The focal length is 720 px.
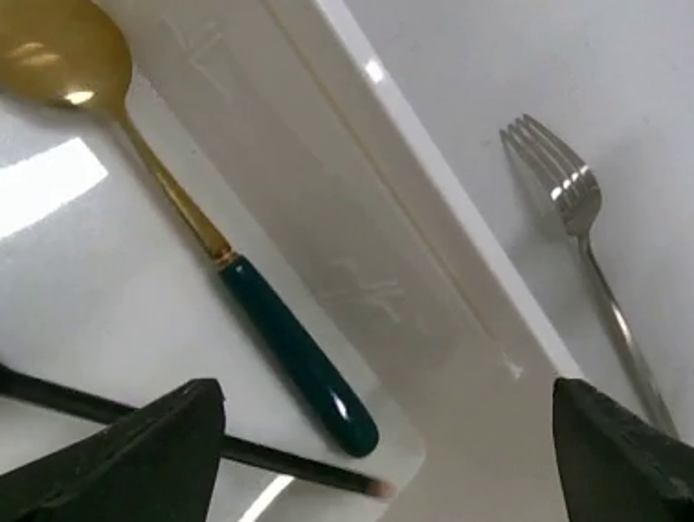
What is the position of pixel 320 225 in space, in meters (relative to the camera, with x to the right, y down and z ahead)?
(-0.008, -0.011, 0.224)

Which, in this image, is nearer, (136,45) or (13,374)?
(13,374)

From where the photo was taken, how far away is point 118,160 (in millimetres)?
224

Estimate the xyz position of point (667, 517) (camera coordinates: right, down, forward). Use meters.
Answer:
(0.037, 0.029, 0.077)

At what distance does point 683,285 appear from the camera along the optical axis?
1.178ft

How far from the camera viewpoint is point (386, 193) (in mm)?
190

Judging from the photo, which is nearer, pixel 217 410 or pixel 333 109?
pixel 217 410

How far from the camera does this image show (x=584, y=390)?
0.13m

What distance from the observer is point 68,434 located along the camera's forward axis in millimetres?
209

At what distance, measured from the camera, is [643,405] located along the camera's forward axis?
33.7 centimetres

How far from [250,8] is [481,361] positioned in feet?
0.38

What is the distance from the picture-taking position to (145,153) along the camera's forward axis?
22.1cm

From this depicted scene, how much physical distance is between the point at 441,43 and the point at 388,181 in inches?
5.16

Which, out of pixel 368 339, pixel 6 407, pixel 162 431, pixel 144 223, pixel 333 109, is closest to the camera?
pixel 162 431

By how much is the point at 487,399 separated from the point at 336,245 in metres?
0.07

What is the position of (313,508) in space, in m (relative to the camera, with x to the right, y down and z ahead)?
(-0.012, 0.085, 0.245)

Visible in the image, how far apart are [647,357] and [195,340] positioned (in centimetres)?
22.7

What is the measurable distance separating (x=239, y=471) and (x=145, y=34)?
136 mm

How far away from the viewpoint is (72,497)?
0.09 metres

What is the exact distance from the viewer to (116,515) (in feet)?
0.33

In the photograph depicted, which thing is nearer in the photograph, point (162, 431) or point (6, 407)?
point (162, 431)

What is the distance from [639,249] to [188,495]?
281 millimetres

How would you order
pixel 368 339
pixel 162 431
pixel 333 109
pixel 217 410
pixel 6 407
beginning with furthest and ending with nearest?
pixel 368 339, pixel 6 407, pixel 333 109, pixel 217 410, pixel 162 431
